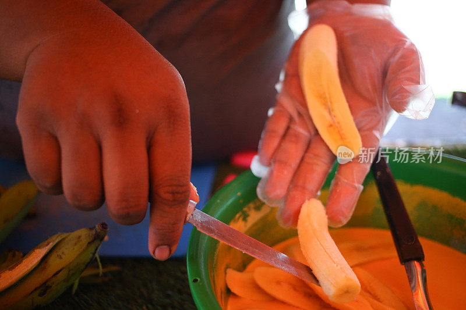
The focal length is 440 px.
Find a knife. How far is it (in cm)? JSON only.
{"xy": [247, 245], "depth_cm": 29.2}
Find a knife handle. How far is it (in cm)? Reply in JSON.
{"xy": [396, 212], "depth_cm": 34.1}
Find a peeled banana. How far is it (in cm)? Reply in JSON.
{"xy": [327, 91], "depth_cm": 36.9}
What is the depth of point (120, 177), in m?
0.222
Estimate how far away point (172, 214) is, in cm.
23.6
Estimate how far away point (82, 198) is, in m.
0.226
